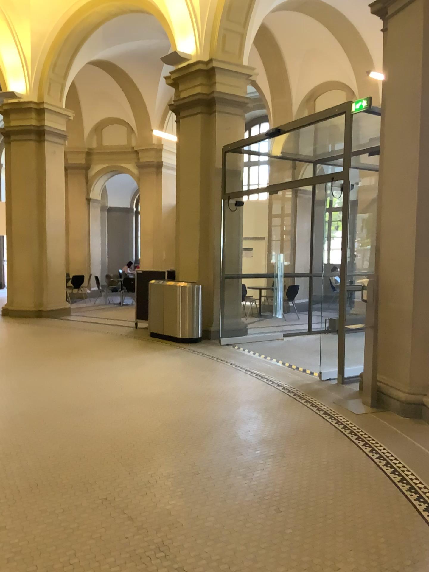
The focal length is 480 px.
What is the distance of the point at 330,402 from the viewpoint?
483 cm

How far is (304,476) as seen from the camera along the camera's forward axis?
3270 millimetres

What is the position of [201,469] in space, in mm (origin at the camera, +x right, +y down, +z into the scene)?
(-87, 1325, 3332)

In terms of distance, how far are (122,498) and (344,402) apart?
2.68 m

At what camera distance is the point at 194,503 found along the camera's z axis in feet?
9.50

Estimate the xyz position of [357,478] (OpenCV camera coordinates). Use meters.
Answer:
(0.98, 1.35, 3.25)

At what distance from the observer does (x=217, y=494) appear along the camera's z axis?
3.00 m

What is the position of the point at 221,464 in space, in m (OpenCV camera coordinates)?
(0.05, 1.32, 3.41)

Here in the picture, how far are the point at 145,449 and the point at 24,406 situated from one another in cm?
154

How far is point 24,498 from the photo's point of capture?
9.62ft

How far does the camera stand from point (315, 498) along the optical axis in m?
2.98

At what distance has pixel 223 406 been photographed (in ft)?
15.3

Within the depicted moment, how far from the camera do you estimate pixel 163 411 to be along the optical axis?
449cm

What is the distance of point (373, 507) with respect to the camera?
9.48ft
